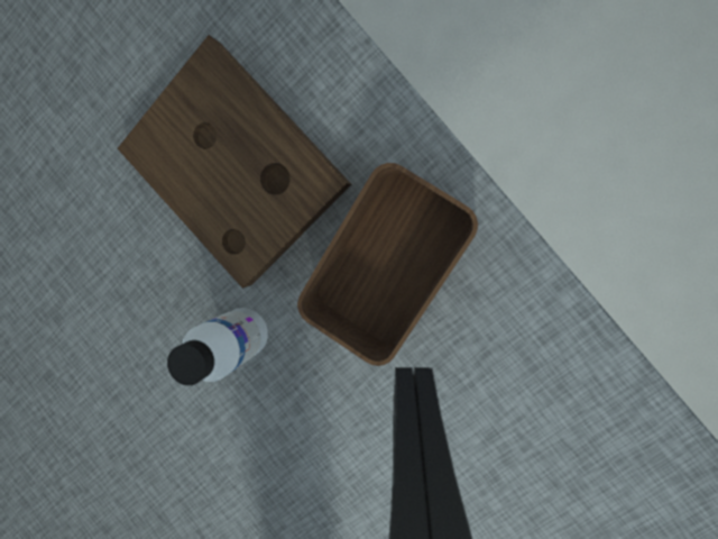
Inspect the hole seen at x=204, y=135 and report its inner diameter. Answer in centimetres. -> 2.1
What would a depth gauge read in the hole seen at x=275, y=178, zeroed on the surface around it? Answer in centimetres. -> 1.7
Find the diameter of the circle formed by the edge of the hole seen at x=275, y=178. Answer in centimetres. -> 2.6
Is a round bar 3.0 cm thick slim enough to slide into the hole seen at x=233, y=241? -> nope
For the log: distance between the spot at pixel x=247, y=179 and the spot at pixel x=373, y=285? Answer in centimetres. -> 13.4
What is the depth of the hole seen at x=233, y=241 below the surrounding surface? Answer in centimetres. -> 1.0
